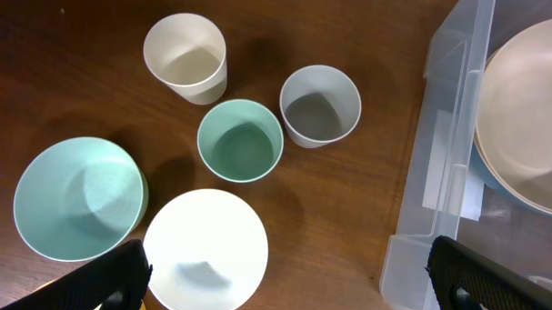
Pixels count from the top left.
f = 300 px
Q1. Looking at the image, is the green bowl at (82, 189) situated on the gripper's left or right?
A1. Left

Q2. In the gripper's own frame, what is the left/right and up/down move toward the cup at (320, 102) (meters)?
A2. Right 0.034 m; down 0.031 m

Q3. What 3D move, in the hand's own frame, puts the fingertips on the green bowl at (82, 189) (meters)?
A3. Left 0.235 m; down 0.112 m; forward 0.204 m

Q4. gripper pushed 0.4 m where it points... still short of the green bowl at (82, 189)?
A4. No

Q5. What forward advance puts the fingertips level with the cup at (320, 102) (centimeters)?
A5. 26.9 cm

